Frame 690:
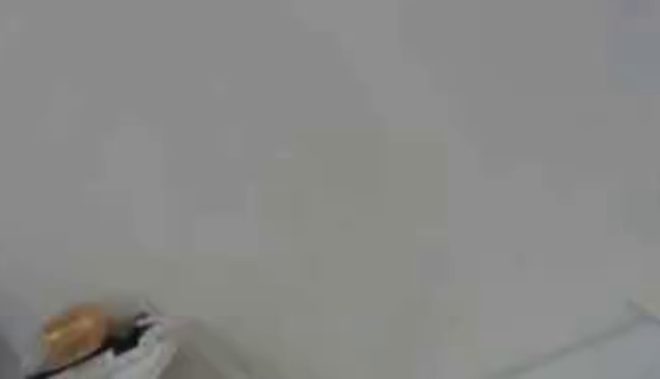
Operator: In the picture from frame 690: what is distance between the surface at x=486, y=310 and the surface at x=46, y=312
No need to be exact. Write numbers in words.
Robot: Fifty-two centimetres
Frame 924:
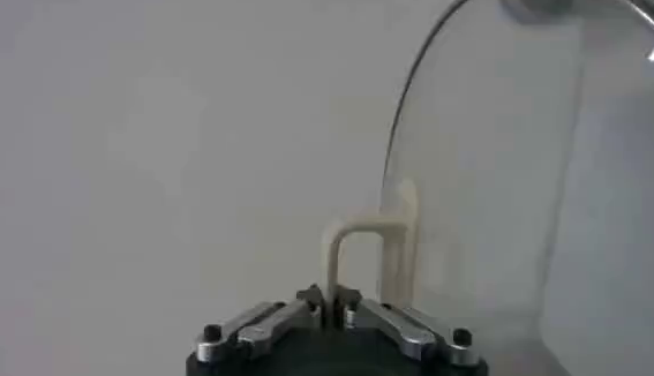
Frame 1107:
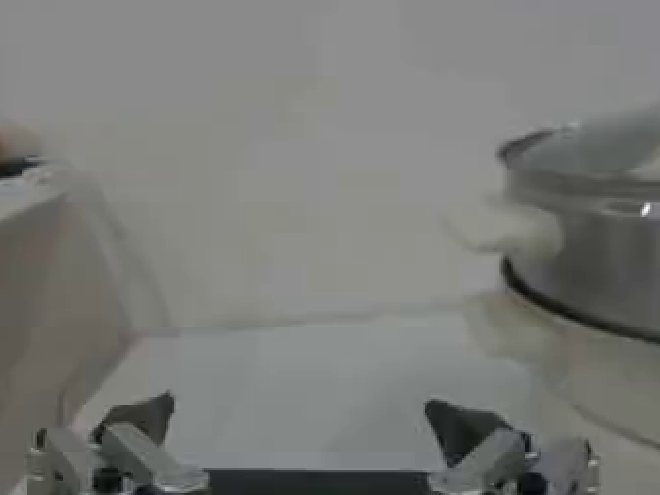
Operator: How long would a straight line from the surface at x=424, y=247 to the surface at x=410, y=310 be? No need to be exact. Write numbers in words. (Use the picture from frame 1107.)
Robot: Eight centimetres
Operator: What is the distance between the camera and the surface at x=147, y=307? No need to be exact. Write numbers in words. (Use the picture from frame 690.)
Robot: Seventy-six centimetres
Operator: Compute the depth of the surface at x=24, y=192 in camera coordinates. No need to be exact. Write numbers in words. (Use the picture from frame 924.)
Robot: Fifty-nine centimetres
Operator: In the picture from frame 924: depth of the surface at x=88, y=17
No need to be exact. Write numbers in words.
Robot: Fifty-three centimetres
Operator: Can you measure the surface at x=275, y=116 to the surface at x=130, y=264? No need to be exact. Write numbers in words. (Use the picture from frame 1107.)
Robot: Twenty-six centimetres
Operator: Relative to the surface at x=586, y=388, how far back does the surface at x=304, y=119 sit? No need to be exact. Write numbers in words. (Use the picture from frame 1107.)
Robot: Thirty-eight centimetres
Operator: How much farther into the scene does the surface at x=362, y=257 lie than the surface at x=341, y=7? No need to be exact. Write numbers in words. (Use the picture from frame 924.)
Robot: Nine centimetres
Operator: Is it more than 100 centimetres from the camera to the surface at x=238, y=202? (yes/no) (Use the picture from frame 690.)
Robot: No
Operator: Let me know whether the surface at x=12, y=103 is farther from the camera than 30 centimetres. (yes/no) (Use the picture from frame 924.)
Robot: Yes
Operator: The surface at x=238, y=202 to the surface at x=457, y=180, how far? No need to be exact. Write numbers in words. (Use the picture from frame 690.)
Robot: Twenty-four centimetres
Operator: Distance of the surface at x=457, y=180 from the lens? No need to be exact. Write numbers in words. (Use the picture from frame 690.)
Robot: Sixty-nine centimetres
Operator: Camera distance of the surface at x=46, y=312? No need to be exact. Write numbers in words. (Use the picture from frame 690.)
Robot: Seventy-seven centimetres
